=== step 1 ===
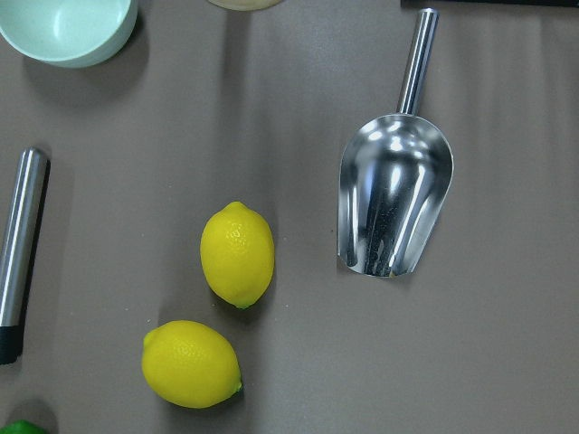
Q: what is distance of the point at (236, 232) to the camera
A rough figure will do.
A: Roughly 0.35 meters.
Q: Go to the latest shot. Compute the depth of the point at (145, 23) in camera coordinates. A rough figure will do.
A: Estimated at 0.43 meters.
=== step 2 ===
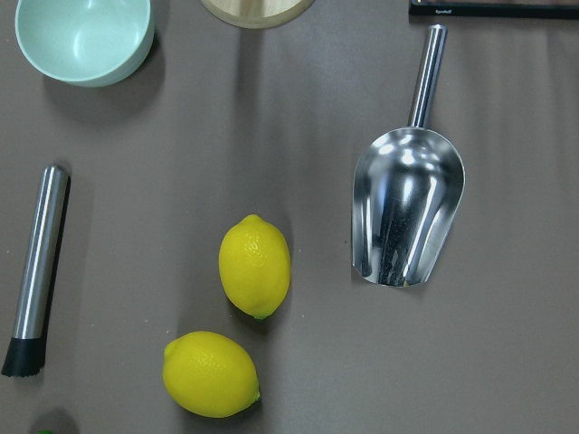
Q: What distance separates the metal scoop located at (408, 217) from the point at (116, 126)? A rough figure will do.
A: The distance is about 0.31 meters.
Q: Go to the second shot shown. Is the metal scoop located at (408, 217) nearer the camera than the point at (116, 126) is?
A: yes
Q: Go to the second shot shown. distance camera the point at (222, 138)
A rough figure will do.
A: I'd estimate 0.43 meters.
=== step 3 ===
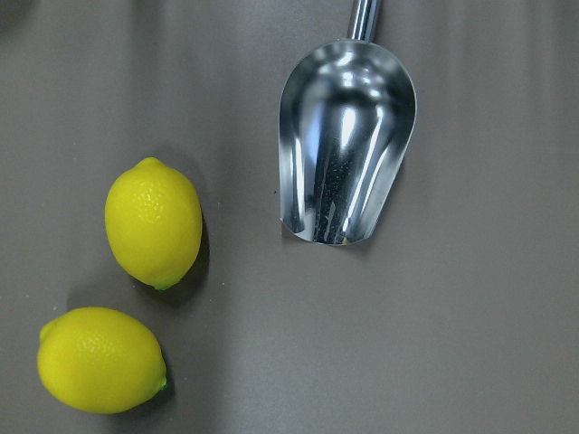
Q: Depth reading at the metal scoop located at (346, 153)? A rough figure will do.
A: Roughly 0.31 meters.
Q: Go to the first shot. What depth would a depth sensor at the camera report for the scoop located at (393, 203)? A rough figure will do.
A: The depth is 0.37 meters.
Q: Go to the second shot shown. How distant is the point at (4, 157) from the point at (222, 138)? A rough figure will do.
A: Straight line: 0.24 meters.
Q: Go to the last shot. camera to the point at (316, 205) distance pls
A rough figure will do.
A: Roughly 0.32 meters from the viewpoint.
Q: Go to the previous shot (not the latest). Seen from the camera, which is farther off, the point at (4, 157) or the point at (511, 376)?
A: The point at (4, 157) is more distant.
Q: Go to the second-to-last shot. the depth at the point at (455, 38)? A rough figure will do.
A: 0.43 meters from the camera.
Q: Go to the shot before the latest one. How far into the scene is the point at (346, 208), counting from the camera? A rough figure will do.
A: I'd estimate 0.42 meters.
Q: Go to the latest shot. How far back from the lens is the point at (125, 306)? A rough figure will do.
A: It's 0.33 meters away.
